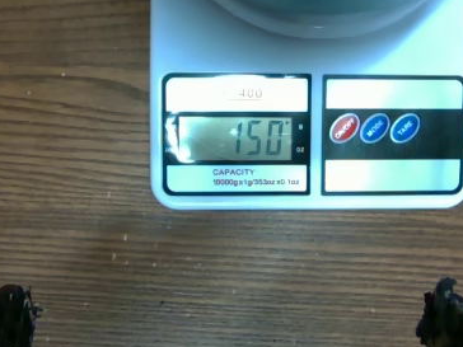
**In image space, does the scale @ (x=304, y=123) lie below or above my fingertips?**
Above.

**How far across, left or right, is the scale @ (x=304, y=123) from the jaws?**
Right by 3.3 cm.

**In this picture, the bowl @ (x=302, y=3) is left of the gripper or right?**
Right.

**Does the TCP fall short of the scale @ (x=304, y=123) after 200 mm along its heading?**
Nope.

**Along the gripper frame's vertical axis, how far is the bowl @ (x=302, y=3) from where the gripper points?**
Up by 6.0 cm.

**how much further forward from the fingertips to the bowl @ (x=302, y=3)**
8.0 cm.

